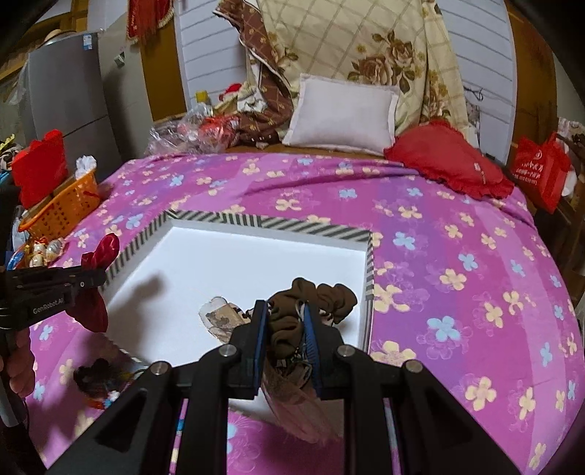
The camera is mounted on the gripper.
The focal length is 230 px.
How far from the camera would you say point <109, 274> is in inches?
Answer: 9.6 in
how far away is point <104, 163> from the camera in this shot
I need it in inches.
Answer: 40.0 in
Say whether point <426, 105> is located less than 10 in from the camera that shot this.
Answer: no
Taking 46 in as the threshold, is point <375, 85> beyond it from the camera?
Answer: no
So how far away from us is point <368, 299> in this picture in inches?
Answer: 7.8 in
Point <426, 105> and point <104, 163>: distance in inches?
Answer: 68.6 in
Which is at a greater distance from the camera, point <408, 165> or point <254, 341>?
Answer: point <408, 165>
